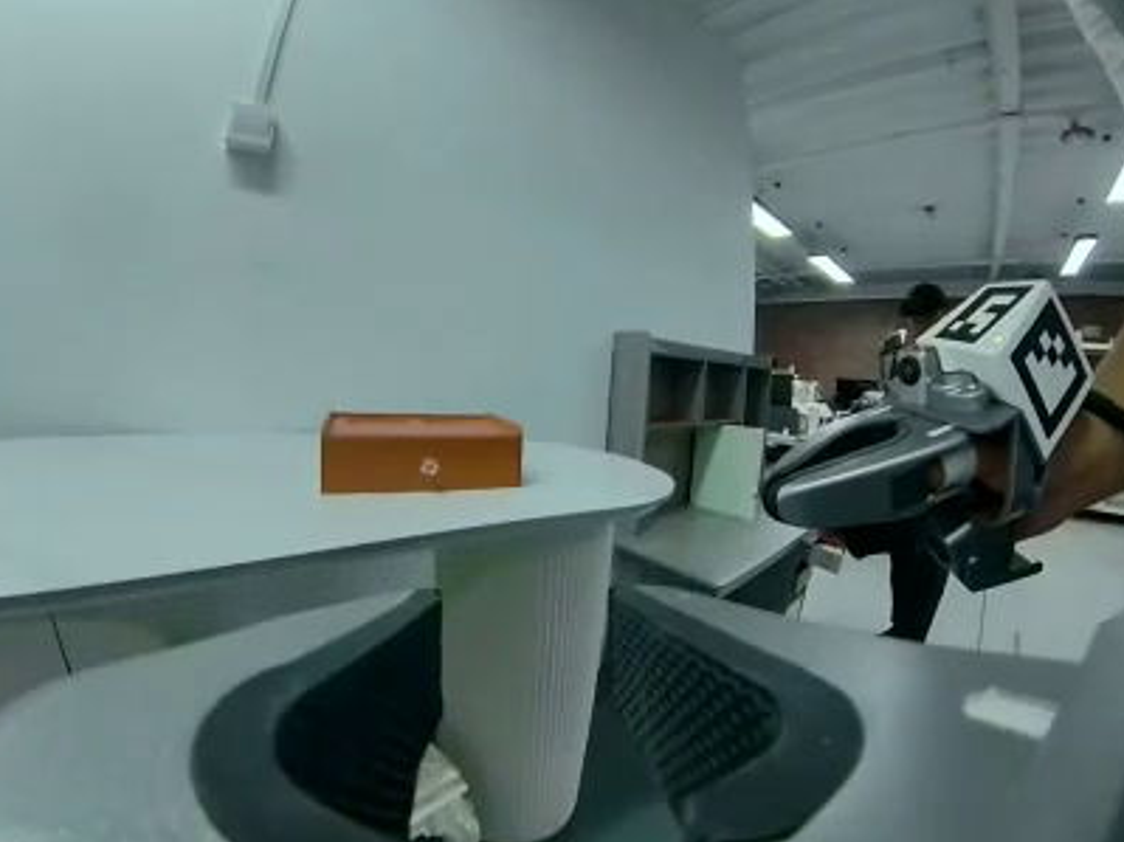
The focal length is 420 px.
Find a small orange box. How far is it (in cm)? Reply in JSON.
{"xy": [370, 449], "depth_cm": 45.9}
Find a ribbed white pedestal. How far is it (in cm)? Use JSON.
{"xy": [525, 609], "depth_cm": 53.4}
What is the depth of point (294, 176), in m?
0.722
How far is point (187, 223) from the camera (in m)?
0.626
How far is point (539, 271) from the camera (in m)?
1.067
